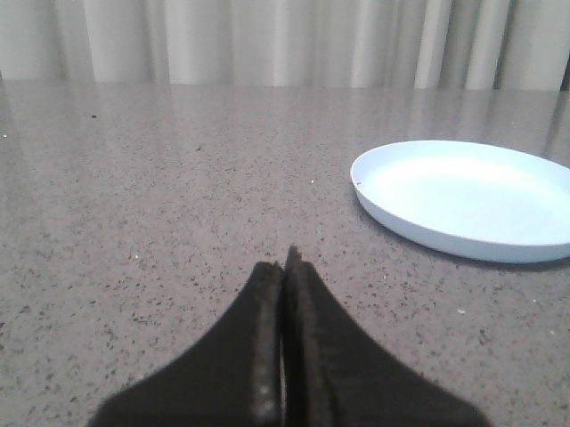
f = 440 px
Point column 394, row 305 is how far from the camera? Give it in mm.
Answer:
235 millimeters
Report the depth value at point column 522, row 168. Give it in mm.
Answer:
385 millimeters
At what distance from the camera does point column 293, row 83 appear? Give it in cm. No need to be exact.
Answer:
74 centimeters
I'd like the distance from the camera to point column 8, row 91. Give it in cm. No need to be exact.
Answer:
67 centimeters
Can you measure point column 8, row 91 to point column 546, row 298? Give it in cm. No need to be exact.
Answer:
74 centimeters
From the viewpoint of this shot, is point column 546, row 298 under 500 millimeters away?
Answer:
yep
